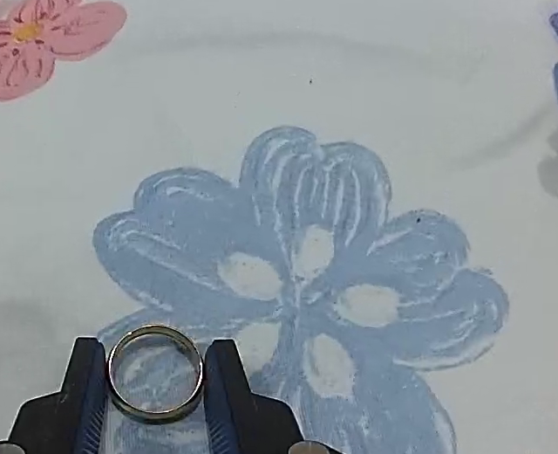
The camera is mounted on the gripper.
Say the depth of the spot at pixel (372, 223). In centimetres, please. Depth: 14.9 cm.
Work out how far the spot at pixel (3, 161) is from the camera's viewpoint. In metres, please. About 0.156 m from the camera.
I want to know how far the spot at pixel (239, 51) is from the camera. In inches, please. Around 7.4 in.
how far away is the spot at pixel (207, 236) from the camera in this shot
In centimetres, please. Close to 14.4 cm.
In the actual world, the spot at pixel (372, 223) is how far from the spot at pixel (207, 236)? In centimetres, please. Around 4.6 cm.
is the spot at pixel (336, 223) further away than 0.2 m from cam no
